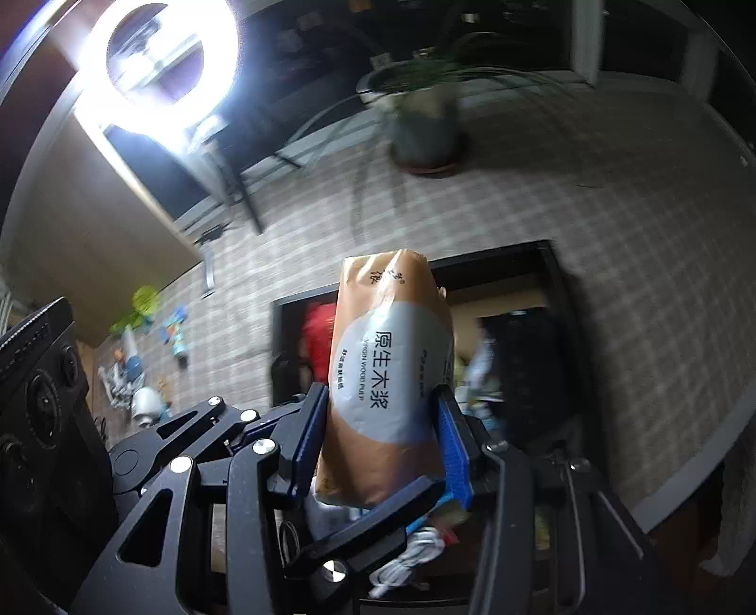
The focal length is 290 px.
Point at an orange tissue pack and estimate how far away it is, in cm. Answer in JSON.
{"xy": [390, 374], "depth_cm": 10.1}
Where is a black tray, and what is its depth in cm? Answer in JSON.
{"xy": [553, 270], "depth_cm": 26.7}
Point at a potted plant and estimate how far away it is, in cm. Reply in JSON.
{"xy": [425, 118], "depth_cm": 32.3}
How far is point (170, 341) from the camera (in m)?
0.43
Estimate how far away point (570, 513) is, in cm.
4.5
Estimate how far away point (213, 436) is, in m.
0.11
